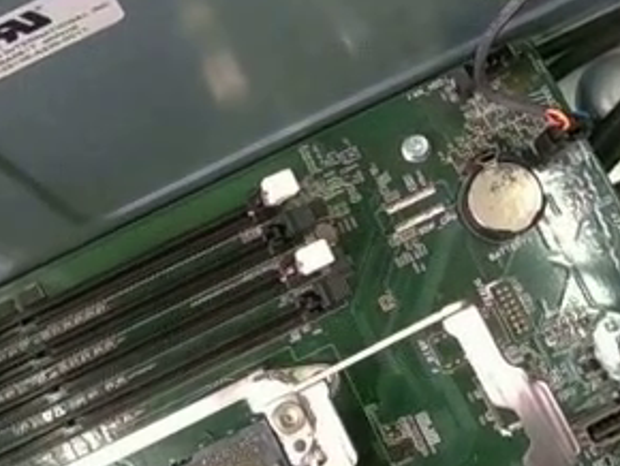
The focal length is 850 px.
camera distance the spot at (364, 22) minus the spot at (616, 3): -0.07 m
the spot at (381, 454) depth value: 0.22 m
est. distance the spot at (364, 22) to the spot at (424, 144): 0.06 m
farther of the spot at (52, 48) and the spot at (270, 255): the spot at (270, 255)
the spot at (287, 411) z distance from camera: 0.22 m
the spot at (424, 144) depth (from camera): 0.24 m
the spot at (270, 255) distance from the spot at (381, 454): 0.06 m
